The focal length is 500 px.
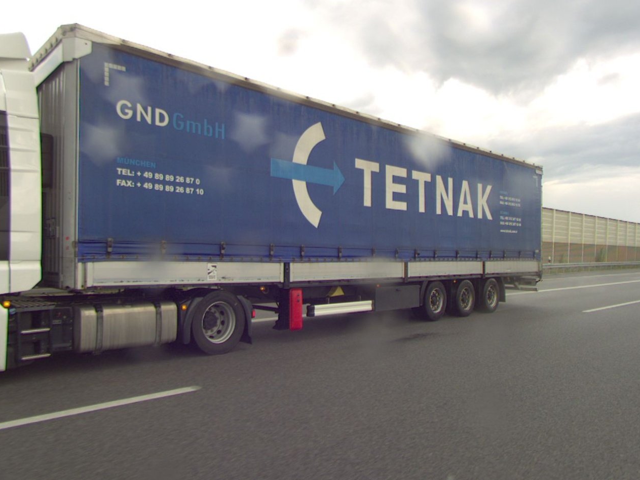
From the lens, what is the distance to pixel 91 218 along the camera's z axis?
6555 mm

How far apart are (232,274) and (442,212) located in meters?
5.85

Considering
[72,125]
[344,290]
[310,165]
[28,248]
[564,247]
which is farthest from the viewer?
[564,247]

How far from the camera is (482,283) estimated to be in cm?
1289

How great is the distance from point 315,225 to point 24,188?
15.0 feet

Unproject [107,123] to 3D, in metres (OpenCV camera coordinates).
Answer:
(-2.72, -1.43, 6.24)

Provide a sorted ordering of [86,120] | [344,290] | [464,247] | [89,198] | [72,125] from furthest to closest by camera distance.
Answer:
1. [464,247]
2. [344,290]
3. [72,125]
4. [89,198]
5. [86,120]

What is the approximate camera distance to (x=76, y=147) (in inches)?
231

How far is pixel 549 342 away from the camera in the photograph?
28.4 feet

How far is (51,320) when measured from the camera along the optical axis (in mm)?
5558

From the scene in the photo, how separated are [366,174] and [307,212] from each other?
173 centimetres

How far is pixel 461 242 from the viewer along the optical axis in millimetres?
12100

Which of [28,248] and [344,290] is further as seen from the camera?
[344,290]

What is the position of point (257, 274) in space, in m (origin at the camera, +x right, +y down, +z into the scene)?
(-0.98, 0.51, 7.74)

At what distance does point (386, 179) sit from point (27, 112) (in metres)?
6.54

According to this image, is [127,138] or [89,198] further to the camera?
[89,198]

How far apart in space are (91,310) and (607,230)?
64768 millimetres

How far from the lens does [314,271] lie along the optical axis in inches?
338

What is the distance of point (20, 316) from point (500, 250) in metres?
11.4

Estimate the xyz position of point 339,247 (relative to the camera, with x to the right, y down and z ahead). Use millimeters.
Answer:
(333, 124, 9085)

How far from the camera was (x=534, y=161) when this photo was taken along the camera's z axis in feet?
49.1

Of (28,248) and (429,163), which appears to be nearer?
(28,248)

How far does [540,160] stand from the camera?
15270 mm
